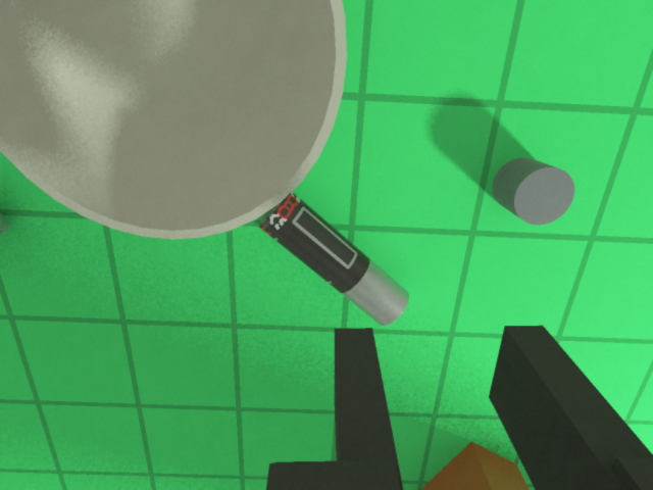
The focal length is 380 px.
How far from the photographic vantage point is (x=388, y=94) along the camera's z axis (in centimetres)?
13.8

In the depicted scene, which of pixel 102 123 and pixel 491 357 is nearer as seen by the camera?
pixel 102 123

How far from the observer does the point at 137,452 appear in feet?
0.676

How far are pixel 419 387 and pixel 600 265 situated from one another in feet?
0.319

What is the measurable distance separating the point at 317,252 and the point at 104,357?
0.121 m

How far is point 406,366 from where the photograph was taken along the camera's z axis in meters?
0.185

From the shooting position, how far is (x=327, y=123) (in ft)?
0.369

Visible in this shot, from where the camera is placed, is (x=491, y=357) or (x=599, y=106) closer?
(x=599, y=106)

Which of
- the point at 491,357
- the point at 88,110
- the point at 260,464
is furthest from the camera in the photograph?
the point at 260,464

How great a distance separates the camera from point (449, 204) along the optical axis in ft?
0.504

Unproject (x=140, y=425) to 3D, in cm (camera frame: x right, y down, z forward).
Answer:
(-9.6, 9.3, 19.8)

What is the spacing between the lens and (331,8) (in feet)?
0.333

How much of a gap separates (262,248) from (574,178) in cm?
12.7

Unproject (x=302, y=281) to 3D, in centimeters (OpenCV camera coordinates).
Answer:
(-1.0, 1.6, 16.7)

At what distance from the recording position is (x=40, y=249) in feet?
0.526

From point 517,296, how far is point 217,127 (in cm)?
14.3

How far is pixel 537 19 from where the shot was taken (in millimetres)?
129
